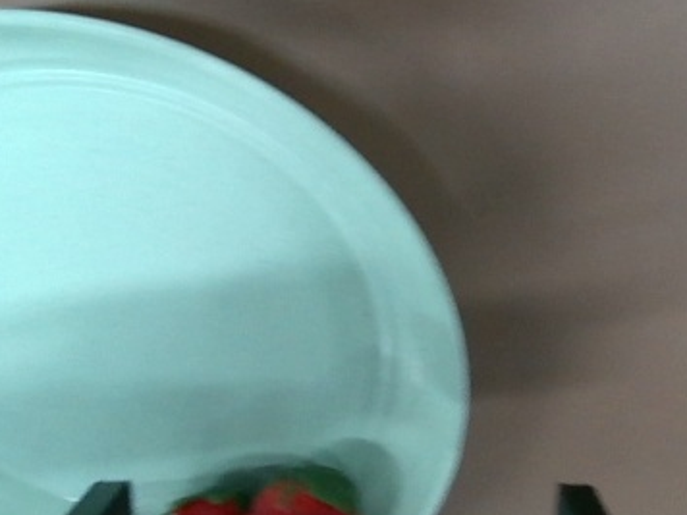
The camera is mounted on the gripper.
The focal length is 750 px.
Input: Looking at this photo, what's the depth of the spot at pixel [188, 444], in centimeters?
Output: 22.8 cm from the camera.
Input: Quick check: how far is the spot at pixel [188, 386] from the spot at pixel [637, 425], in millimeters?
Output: 137 mm or so.
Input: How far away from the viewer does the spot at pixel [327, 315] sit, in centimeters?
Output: Close to 20.5 cm.
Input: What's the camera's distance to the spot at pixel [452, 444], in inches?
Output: It's roughly 7.8 in from the lens.
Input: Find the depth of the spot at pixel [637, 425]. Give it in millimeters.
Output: 229 mm.
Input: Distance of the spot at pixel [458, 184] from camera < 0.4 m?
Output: Yes.
